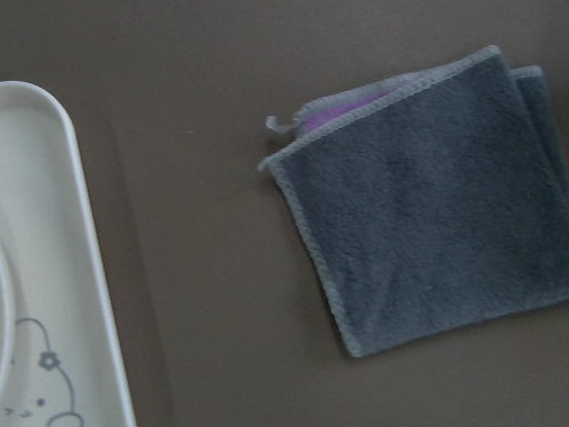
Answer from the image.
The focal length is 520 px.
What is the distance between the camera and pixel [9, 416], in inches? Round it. ~11 in
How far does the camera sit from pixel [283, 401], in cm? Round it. ~25 cm
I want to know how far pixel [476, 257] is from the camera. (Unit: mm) ~245 mm
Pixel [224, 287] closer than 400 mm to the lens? yes
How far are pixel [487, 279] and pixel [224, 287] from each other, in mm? ~127 mm
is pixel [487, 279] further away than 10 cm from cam yes
